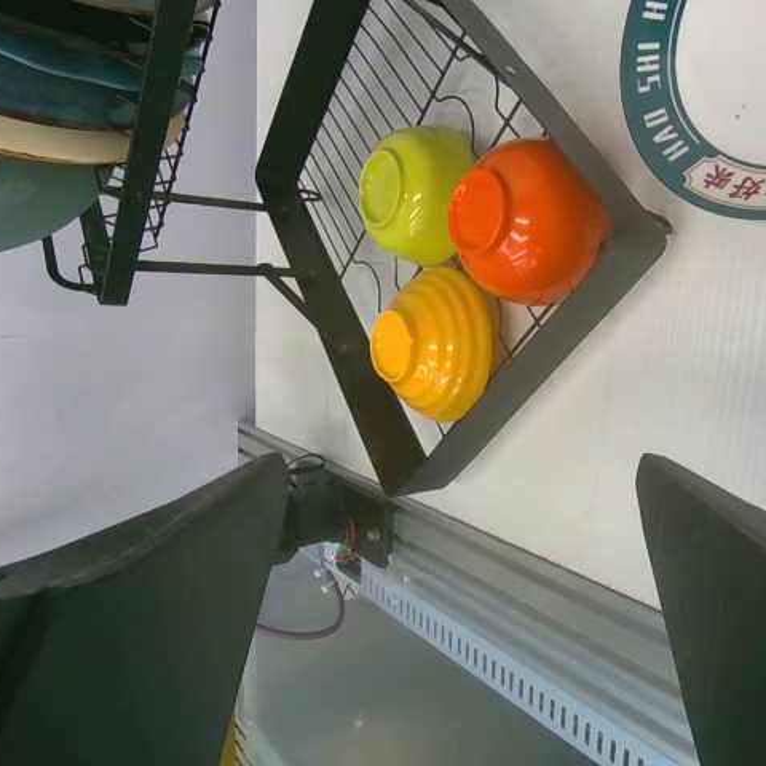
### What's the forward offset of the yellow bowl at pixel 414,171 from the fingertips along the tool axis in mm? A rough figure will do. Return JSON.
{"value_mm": 332}

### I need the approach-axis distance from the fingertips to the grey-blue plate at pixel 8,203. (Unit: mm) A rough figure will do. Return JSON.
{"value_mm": 233}

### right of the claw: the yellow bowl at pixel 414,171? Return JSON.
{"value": false}

